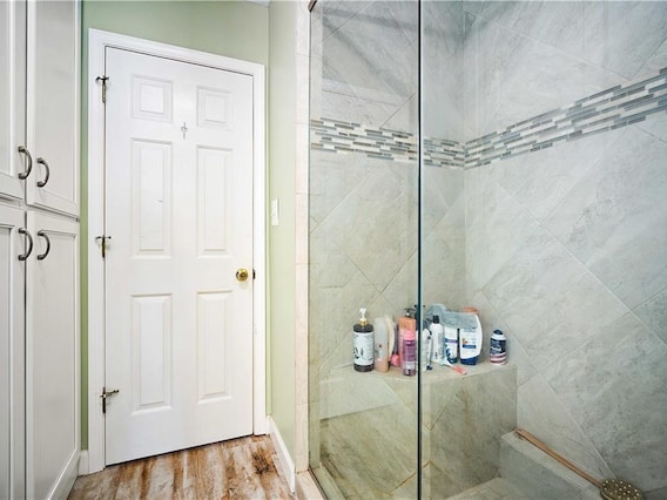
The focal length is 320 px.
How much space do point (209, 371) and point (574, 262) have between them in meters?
1.64

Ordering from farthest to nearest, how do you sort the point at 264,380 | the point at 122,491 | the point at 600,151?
the point at 264,380 → the point at 122,491 → the point at 600,151

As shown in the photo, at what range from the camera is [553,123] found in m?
1.03

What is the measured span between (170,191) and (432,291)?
133 centimetres

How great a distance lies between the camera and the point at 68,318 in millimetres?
1218

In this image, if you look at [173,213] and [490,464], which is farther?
[173,213]

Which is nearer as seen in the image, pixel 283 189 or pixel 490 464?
pixel 490 464

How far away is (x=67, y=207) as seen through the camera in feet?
4.03

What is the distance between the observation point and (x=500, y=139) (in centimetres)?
111

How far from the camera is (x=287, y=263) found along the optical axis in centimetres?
146

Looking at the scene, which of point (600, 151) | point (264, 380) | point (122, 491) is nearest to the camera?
point (600, 151)

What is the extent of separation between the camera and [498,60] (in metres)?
1.12

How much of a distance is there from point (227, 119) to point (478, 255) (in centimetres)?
140

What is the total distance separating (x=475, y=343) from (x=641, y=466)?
0.47 m

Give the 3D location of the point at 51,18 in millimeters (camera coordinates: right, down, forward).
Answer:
(-1002, -821, 1082)

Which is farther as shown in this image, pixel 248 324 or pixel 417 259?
pixel 248 324

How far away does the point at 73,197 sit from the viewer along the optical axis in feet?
4.26

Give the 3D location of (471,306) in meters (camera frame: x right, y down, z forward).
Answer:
(0.47, 0.19, 1.10)

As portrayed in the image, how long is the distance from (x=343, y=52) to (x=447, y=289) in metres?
1.02

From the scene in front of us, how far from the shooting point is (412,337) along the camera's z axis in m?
1.10

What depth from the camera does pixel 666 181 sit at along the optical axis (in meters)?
0.80

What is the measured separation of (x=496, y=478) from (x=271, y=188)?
151 cm

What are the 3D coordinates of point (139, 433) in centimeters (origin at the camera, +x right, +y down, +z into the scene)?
(-94, 89, 150)
